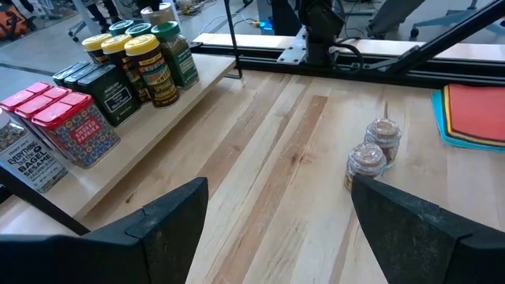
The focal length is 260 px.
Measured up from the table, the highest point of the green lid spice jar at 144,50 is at 0.154 metres.
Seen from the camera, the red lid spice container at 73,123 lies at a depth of 0.323 metres.
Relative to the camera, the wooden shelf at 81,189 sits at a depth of 0.328 metres.
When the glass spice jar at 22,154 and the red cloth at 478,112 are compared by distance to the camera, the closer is the glass spice jar.
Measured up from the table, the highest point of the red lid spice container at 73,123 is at 0.127 metres.
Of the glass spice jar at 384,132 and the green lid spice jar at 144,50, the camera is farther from the green lid spice jar.
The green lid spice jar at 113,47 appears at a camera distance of 0.383 metres.
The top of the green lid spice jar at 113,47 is 0.155 metres above the table.
